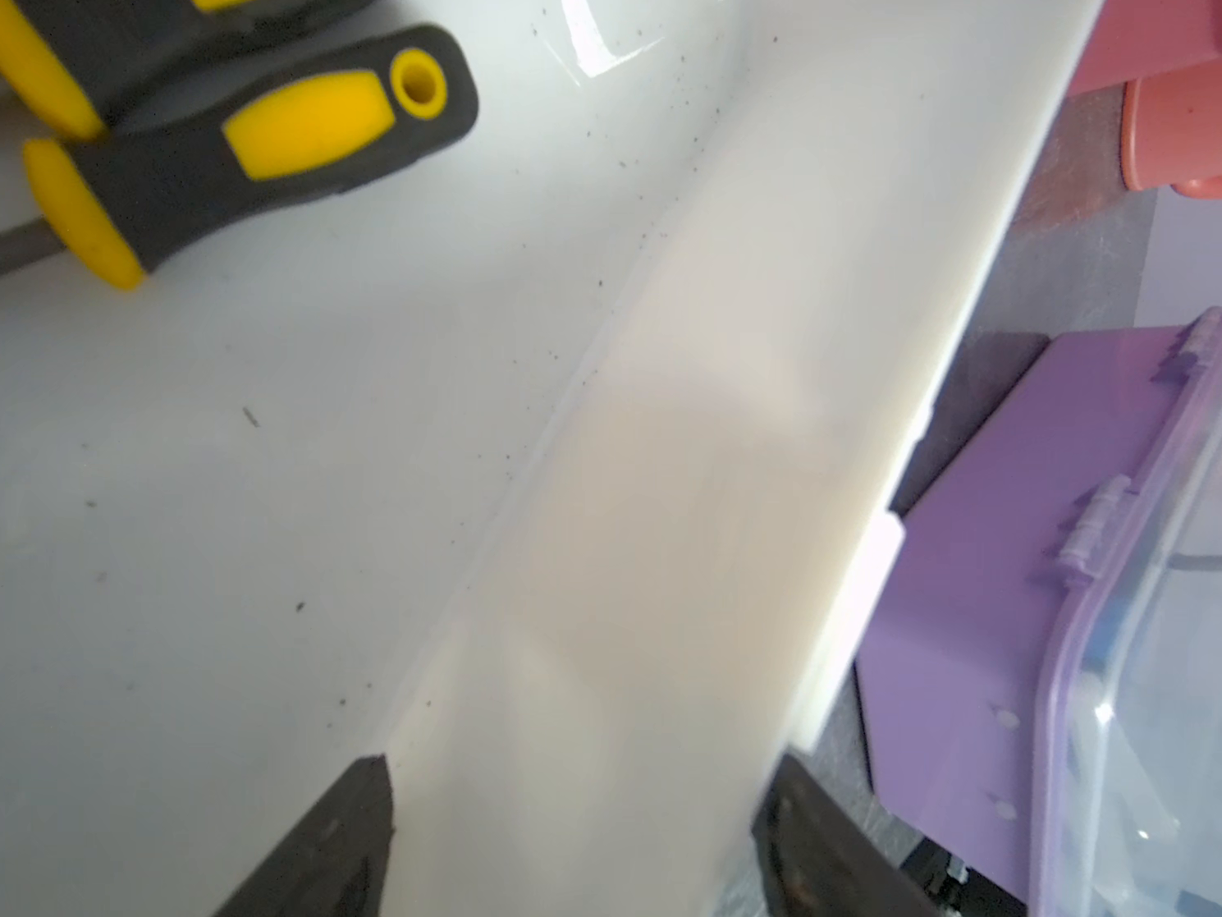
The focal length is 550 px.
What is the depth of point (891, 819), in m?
0.301
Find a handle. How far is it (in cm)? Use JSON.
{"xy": [356, 112], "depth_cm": 8.7}
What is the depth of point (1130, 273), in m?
0.408
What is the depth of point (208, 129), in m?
0.077
